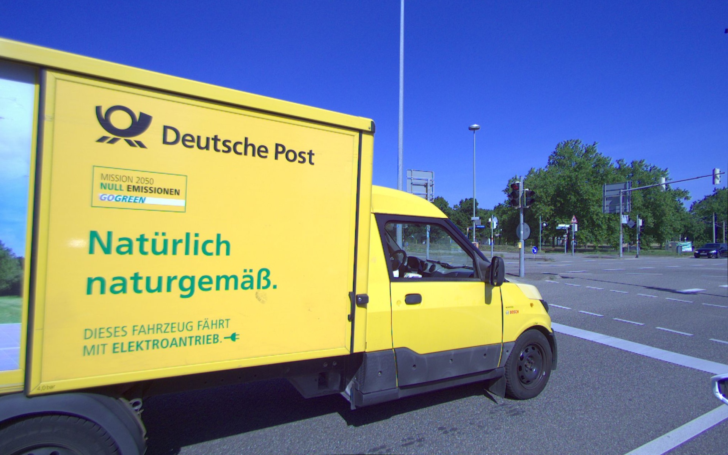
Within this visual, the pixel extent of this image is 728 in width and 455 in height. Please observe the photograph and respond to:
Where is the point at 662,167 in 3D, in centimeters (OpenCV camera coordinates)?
(4766, -978, 6020)

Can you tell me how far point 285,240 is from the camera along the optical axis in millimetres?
2215

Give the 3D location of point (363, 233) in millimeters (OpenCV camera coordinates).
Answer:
(-22, 24, 2619)

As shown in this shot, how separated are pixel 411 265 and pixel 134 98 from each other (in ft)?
9.68

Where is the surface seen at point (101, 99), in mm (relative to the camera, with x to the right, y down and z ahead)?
(-1245, -589, 1751)

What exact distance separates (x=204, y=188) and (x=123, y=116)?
481mm

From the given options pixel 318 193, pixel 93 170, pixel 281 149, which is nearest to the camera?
pixel 93 170

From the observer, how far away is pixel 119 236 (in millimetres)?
1800

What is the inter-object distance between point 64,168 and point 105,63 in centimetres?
51

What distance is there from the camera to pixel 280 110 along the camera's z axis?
2154 millimetres

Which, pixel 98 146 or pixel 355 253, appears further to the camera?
pixel 355 253

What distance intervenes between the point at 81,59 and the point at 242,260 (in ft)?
3.82

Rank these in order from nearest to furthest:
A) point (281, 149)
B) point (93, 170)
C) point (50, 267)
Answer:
1. point (50, 267)
2. point (93, 170)
3. point (281, 149)

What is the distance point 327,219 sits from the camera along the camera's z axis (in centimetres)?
236

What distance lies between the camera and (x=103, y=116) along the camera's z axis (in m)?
1.76

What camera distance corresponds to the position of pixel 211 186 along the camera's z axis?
7.61 feet

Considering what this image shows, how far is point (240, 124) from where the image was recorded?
208 centimetres

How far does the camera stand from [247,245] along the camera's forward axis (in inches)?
83.3

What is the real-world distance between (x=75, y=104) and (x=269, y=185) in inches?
37.4

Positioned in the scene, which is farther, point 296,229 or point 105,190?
point 296,229

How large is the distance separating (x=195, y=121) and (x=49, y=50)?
63 centimetres

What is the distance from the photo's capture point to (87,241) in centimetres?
174

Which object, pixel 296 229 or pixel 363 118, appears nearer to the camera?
pixel 296 229
